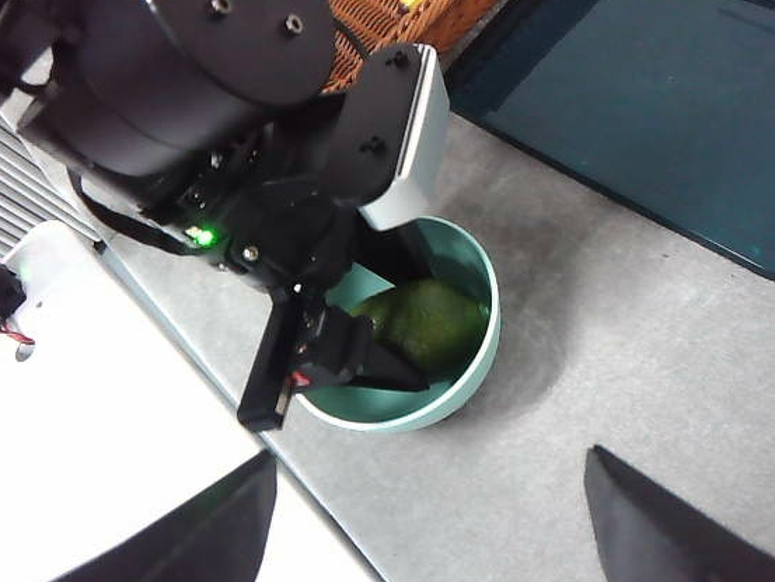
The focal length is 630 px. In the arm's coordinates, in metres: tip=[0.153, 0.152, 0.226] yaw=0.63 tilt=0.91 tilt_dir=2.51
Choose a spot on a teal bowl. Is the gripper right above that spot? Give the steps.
Teal bowl: at (457, 258)
Where the gripper would land: (587, 574)
Offset right in the picture ≈ -0.044 m
Offset up in the picture ≈ 0.148 m
Picture right, in the arm's axes = (cos(yaw), sin(yaw)) = (cos(0.63), sin(0.63)) = (0.808, 0.589)
Picture up, in the arm's axes = (-sin(yaw), cos(yaw)) = (-0.589, 0.808)
Move = offset right · picture right + offset up · picture up = -0.044 · (0.808, 0.589) + 0.148 · (-0.589, 0.808) = (-0.123, 0.094) m
Target = tip + move = (0.153, 0.152) + (-0.123, 0.094) = (0.030, 0.246) m
Length of the move = √((-0.123)² + 0.094²) = 0.155 m
Lined up (within 0.02 m)? 0.155 ≥ 0.02, so no
